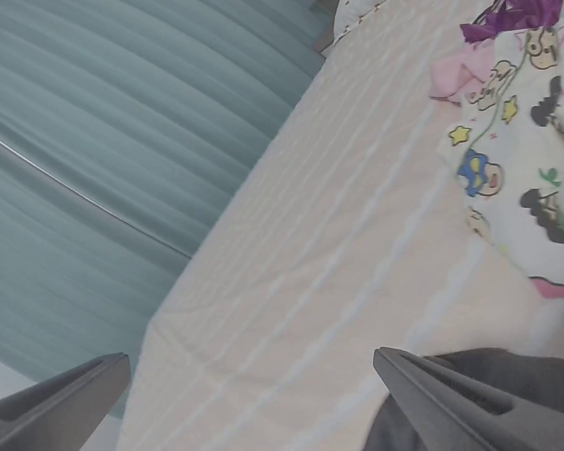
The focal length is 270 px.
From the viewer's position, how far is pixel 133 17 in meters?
0.993

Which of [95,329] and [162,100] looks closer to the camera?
[162,100]

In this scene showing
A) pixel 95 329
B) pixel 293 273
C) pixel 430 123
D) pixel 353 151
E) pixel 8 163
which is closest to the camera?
pixel 430 123

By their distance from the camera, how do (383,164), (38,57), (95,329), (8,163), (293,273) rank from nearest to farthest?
1. (383,164)
2. (293,273)
3. (38,57)
4. (8,163)
5. (95,329)

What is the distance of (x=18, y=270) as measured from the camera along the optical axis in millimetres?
1154

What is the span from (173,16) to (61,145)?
878 millimetres

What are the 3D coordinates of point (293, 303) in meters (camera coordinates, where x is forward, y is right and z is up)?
(0.359, 0.016, -0.105)

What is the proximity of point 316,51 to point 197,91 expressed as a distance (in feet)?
2.287

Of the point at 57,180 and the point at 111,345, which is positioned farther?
the point at 111,345

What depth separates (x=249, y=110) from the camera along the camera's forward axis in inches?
51.58

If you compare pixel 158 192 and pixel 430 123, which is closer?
pixel 430 123

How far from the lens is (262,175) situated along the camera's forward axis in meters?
0.873

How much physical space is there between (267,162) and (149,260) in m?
0.939

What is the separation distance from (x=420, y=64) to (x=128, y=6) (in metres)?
1.409

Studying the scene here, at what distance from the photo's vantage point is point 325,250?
366mm

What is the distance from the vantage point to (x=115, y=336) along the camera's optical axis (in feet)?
4.830

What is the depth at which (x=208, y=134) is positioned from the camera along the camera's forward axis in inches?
50.56

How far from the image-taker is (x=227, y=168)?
1.364 metres

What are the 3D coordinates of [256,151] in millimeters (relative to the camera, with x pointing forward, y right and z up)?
(1380, -127, 390)

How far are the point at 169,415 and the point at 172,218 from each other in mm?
1069

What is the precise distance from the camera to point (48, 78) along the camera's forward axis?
0.941m

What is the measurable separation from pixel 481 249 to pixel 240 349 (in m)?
0.348

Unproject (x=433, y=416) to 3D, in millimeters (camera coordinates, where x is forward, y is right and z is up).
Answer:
(60, 43, -51)
